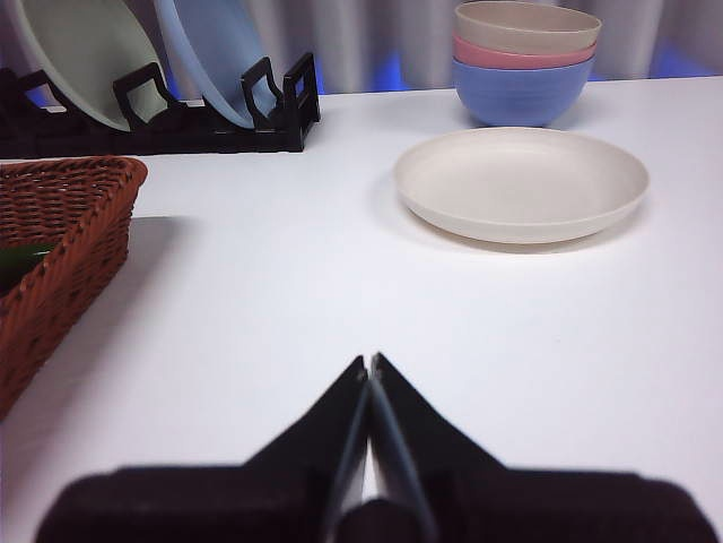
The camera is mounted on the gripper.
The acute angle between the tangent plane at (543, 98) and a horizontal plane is 69°.
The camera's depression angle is 34°.
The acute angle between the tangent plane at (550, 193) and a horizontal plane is 3°.
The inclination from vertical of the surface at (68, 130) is 85°.
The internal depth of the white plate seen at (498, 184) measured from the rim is 2.6 cm.
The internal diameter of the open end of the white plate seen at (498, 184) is 19.1 cm.
